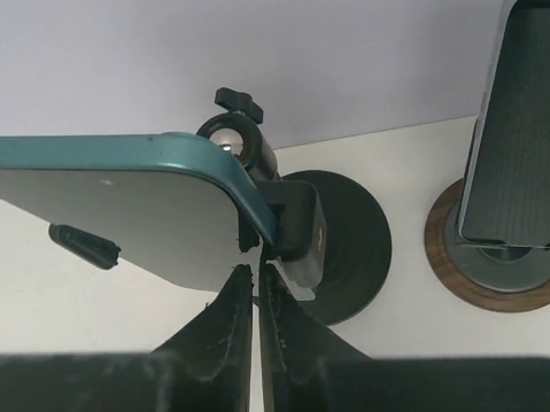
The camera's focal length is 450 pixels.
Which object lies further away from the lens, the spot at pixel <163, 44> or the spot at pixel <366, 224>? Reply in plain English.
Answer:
The spot at pixel <366, 224>.
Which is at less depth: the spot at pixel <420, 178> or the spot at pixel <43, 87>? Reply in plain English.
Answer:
The spot at pixel <43, 87> is closer.
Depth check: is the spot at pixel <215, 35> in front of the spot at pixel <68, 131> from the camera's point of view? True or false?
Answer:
True
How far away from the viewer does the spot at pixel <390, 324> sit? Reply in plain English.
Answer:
The depth is 29.5 cm.
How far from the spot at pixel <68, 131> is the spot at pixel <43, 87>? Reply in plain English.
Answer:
Around 5.0 cm, point to point.
